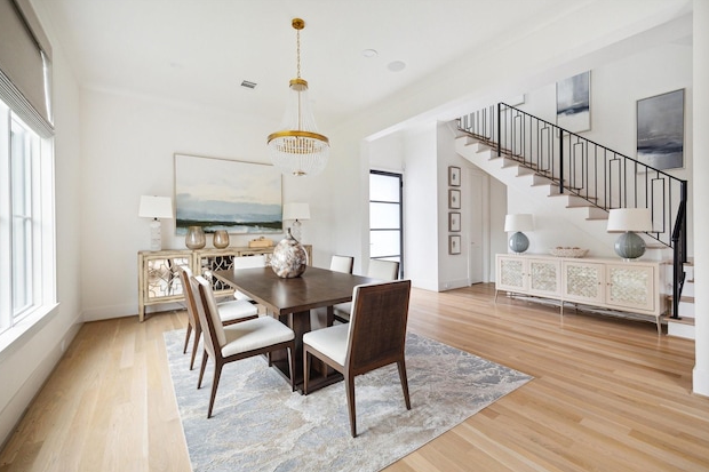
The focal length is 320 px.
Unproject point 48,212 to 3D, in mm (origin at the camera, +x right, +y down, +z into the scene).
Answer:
(-2658, -208, 2800)

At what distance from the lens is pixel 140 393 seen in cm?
230

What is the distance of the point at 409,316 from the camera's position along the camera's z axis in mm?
4307

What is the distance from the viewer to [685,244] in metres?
3.63

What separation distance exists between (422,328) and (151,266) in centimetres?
343

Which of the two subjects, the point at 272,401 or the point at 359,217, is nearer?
the point at 272,401

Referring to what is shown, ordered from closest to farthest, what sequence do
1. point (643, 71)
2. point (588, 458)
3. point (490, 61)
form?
point (588, 458) < point (490, 61) < point (643, 71)

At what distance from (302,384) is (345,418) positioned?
0.51m

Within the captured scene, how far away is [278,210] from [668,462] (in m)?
4.91

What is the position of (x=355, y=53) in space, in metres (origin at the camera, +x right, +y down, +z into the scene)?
(0.01, -1.89, 3.36)

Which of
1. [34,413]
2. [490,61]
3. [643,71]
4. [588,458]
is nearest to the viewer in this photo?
[588,458]

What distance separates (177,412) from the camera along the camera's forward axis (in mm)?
2066

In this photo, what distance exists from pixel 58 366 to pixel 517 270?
5474mm

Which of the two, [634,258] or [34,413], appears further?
[634,258]

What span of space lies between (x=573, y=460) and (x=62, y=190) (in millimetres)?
4521

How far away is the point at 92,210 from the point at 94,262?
0.65 m

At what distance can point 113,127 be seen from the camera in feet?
13.7

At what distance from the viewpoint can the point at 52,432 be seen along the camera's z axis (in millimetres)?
1852

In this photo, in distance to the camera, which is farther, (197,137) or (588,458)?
(197,137)

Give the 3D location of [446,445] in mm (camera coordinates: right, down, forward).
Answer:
(496, 1128, 1735)

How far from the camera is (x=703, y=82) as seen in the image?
2188 mm

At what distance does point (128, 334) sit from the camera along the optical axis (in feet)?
11.7

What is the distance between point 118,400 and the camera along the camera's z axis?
86.9 inches
